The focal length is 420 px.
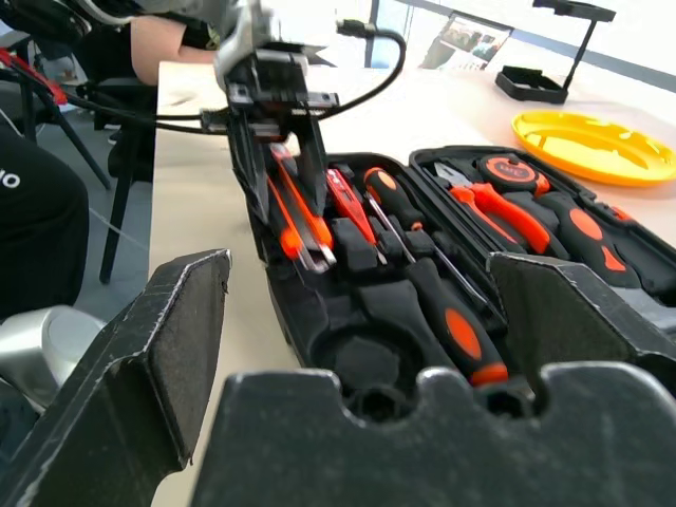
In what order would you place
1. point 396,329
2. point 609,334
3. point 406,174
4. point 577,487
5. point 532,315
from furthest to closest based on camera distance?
1. point 406,174
2. point 396,329
3. point 532,315
4. point 609,334
5. point 577,487

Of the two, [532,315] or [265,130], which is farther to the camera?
[265,130]

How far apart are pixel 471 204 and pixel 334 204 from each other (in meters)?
0.110

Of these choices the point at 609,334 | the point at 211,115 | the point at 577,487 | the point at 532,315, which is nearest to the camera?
the point at 577,487

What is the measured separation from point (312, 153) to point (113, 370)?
0.232 meters

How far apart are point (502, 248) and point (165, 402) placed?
0.853ft

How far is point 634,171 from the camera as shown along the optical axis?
0.473 m

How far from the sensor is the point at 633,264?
0.292 metres

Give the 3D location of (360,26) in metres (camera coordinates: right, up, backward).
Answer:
(0.017, 0.145, -0.265)

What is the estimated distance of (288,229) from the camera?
242mm

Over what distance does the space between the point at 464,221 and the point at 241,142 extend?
0.543 ft

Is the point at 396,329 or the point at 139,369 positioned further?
the point at 396,329

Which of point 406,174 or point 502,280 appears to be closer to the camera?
point 502,280

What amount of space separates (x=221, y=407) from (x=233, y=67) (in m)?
0.257

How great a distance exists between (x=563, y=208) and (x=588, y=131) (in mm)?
291

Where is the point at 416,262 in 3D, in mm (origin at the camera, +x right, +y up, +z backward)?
(52, -6, -261)

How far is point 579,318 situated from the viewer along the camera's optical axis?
67 millimetres

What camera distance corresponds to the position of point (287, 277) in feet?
0.783

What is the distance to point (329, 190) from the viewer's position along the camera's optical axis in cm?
32.1

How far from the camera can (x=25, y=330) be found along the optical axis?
338 mm

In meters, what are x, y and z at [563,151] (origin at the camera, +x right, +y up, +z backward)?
(0.283, 0.125, -0.510)

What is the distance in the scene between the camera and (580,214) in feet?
1.061

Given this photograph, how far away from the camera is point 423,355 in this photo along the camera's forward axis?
210 mm
